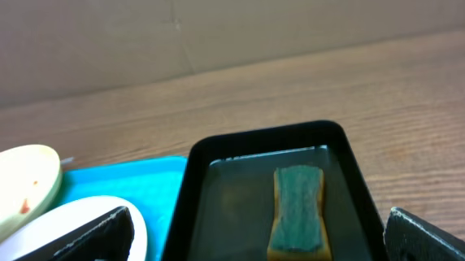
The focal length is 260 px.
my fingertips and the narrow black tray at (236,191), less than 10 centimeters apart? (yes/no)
No
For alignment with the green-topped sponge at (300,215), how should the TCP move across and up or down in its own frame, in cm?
Move 3.8 centimeters to the right and 10.5 centimeters down.
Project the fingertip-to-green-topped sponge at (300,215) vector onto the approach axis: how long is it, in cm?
Approx. 11.3 centimeters.
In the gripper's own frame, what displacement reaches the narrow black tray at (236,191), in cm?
Measured from the fingertips in the end effector's frame, the narrow black tray at (236,191) lies 2.7 centimeters to the left, 13.1 centimeters down and 17.9 centimeters forward.
